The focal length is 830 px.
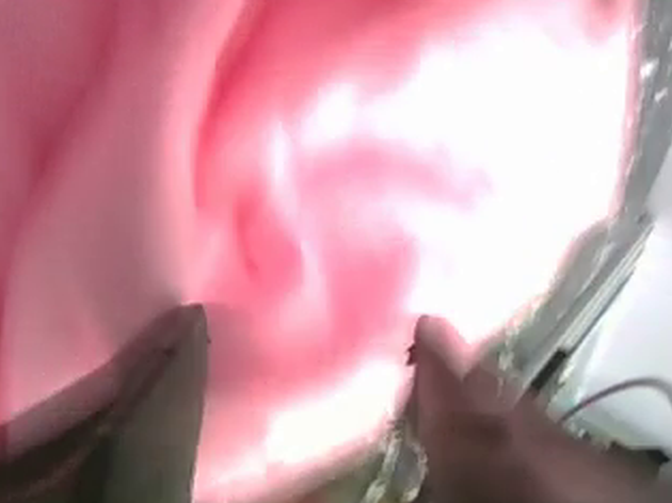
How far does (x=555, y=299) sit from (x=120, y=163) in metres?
0.52

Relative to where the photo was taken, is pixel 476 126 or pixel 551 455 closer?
pixel 551 455

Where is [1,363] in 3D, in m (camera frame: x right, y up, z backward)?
(-0.059, -0.020, -0.146)

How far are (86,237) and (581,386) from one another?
2.963ft

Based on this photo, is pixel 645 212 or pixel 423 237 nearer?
pixel 423 237

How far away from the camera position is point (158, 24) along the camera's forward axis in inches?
4.94

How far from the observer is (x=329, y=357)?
168 mm

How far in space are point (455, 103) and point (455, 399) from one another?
0.251 ft

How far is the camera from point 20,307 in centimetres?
14.1

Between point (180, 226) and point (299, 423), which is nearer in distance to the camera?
point (180, 226)

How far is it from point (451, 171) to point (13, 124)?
0.303 ft

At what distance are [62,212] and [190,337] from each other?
3.0cm

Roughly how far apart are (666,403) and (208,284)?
93.0cm

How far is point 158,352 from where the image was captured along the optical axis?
0.12m

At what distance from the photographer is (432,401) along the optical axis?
0.469 ft

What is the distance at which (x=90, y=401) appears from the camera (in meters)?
0.10

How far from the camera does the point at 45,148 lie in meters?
0.13

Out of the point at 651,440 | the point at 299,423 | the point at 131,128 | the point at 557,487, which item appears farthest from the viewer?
the point at 651,440

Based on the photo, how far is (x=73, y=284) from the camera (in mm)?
139

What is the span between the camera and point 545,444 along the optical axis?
87 mm

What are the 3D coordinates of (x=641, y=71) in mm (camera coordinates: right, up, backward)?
(181, 107, -492)

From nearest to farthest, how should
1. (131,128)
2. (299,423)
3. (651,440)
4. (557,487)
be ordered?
(557,487), (131,128), (299,423), (651,440)

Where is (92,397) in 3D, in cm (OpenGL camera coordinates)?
(-2.9, -1.8, -10.0)
